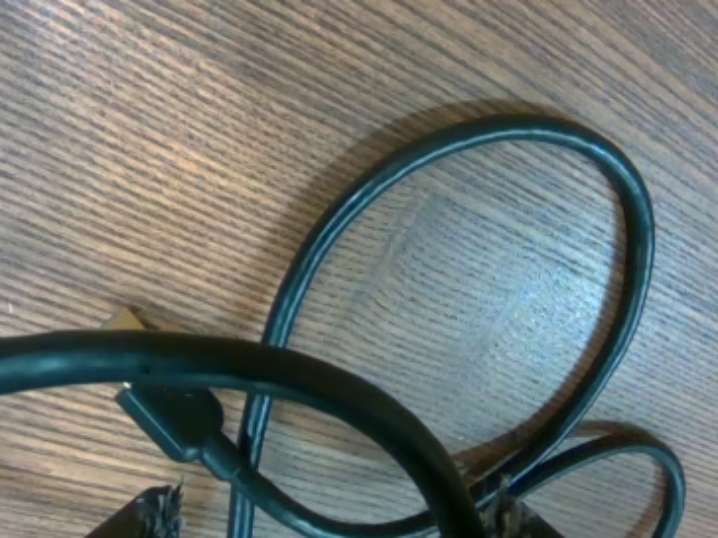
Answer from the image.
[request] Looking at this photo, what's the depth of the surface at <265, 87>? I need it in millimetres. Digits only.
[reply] 121
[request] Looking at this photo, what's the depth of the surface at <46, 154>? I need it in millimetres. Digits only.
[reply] 114
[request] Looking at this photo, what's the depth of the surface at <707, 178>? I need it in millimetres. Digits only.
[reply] 161
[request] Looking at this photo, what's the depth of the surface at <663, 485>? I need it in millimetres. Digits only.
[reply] 207
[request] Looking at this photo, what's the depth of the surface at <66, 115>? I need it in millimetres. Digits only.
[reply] 112
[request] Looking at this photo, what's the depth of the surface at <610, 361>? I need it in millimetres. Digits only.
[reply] 174
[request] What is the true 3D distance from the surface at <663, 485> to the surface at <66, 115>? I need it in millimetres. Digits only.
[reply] 203
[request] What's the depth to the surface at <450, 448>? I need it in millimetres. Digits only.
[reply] 171
